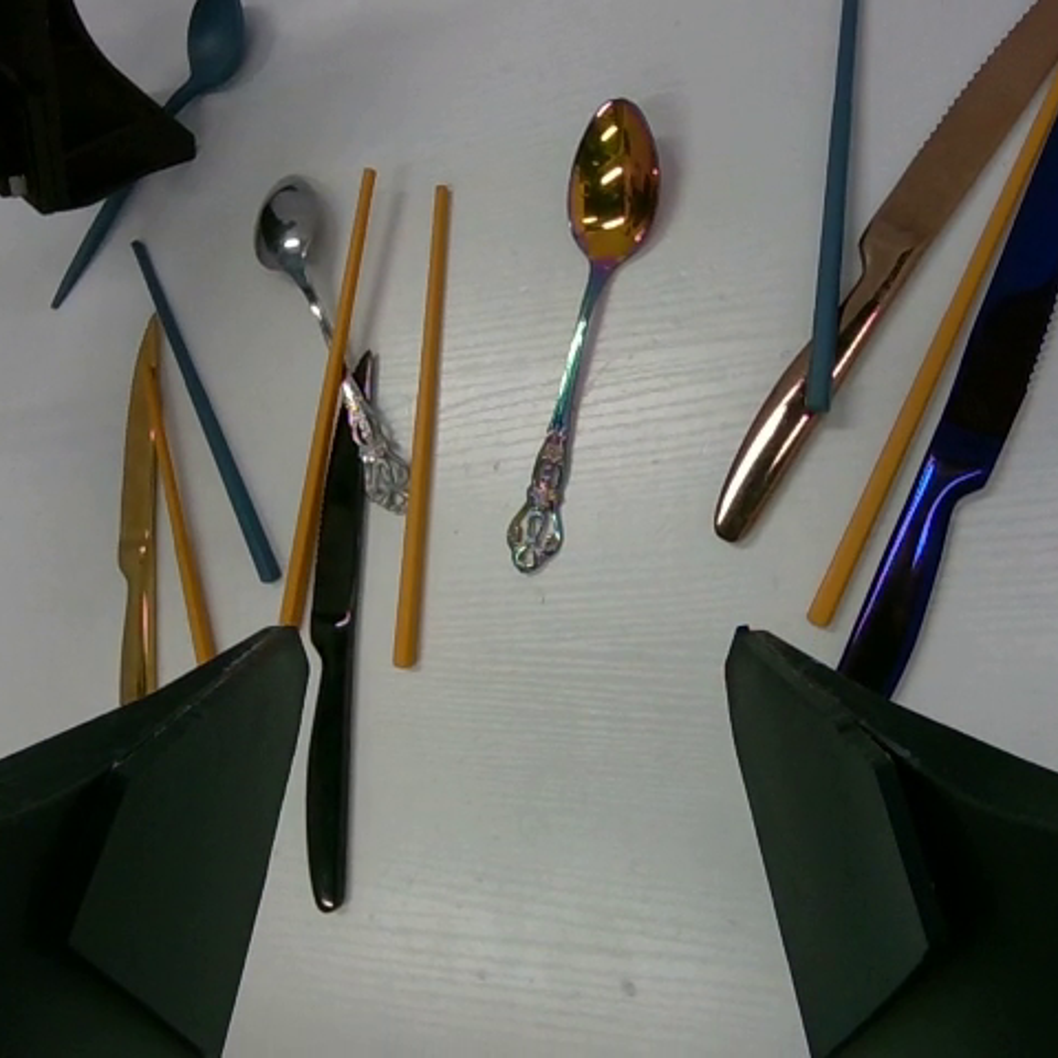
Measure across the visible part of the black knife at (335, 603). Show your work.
Real span ≈ 19.1 cm
Opposite edges: (320, 909), (346, 411)
Span in the image = √((346 − 320)² + (909 − 411)²) = 499 px
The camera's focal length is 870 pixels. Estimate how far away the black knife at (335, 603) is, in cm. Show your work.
Distance = focal length × real span / span in the image = 870 × 19.1 / 499 = 33.3 cm
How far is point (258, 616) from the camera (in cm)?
35.8
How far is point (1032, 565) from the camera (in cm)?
24.4
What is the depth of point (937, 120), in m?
0.27
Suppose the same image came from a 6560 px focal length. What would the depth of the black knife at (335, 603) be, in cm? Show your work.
Distance = focal length × real span / span in the image = 6560 × 19.1 / 499 = 251.1 cm
